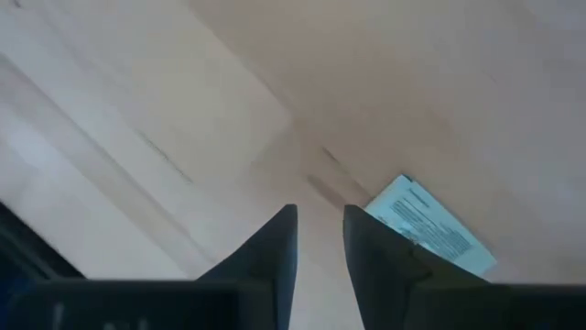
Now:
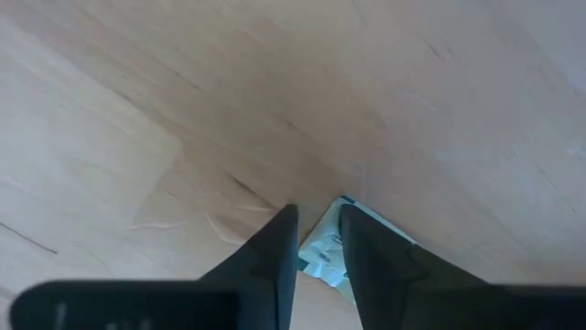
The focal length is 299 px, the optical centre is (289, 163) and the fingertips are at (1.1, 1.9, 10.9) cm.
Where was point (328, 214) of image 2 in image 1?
[391, 186]
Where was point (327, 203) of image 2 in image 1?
[392, 177]
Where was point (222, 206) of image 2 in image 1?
[316, 170]
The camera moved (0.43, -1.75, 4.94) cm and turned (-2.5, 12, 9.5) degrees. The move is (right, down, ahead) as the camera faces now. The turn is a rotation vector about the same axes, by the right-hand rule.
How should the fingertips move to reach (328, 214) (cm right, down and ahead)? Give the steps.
Match in image 1: (391, 186)
Lens distortion: small
Without the rotation = (391, 186) rotated by (2.5, -12, -9.5) degrees = (326, 161)
Parallax in y = 161 - 214 = -53 px
Pixels from centre = 161 - 163 = -2 px
Depth = (focal length * move down - pixels from centre * move ahead) / parallax = (299 * (-1.75) - (-2) * 4.94) / (-53) = (-523.25 - (-9.88)) / (-53) = -513.37 / (-53) = 9.7 cm
Right of the camera = (x - centre x) * depth / focal length = (328 - 289) * 9.7 / 299 = 1.3 cm
Down from the camera = (y - centre y) * depth / focal length = (214 - 163) * 9.7 / 299 = 1.7 cm
Offset = (right, down, depth) - fingertips = (1.3, 1.7, 9.7) - (1.1, 1.9, 10.9) = (0.2, -0.2, -1.2) cm
Would the fingertips close on that exact spot? yes
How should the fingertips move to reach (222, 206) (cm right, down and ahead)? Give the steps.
Match in image 1: (316, 170)
Lens distortion: small
Without the rotation = (316, 170) rotated by (2.5, -12, -9.5) degrees = (253, 158)
Parallax in y = 158 - 206 = -48 px
Pixels from centre = 158 - 163 = -5 px
Depth = (focal length * move down - pixels from centre * move ahead) / parallax = (299 * (-1.75) - (-5) * 4.94) / (-48) = (-523.25 - (-24.7)) / (-48) = -498.55 / (-48) = 10.4 cm
Right of the camera = (x - centre x) * depth / focal length = (222 - 289) * 10.4 / 299 = -2.3 cm
Down from the camera = (y - centre y) * depth / focal length = (206 - 163) * 10.4 / 299 = 1.5 cm
Offset = (right, down, depth) - fingertips = (-2.3, 1.5, 10.4) - (1.1, 1.9, 10.9) = (-3.4, -0.4, -0.5) cm
Would the fingertips close on that exact spot? maybe
